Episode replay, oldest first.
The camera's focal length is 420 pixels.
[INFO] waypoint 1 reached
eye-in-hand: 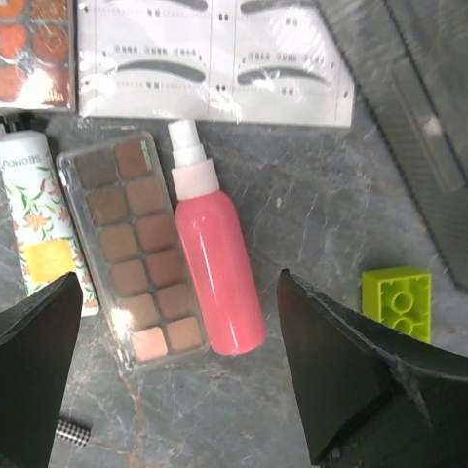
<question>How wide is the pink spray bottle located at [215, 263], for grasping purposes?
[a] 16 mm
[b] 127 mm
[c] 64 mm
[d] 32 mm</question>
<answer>d</answer>
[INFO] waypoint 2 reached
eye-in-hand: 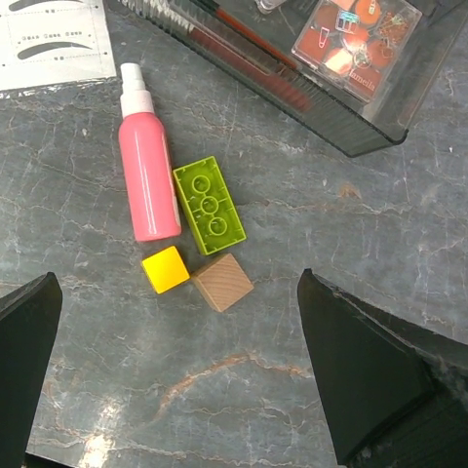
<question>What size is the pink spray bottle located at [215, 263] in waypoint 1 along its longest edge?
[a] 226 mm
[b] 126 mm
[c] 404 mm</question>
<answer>b</answer>
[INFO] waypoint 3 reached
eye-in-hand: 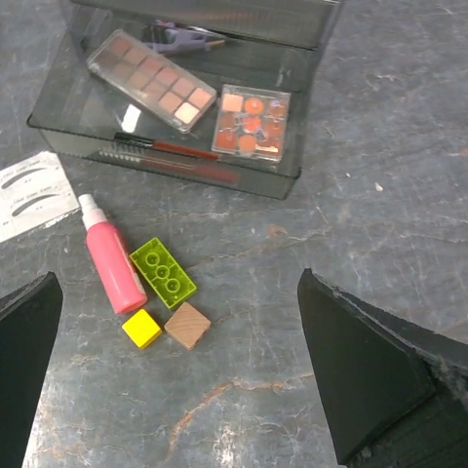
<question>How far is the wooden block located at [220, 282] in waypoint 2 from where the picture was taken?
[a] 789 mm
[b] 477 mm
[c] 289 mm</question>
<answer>c</answer>
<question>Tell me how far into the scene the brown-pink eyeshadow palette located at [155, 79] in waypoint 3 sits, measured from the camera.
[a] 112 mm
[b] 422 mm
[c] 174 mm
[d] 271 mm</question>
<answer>b</answer>
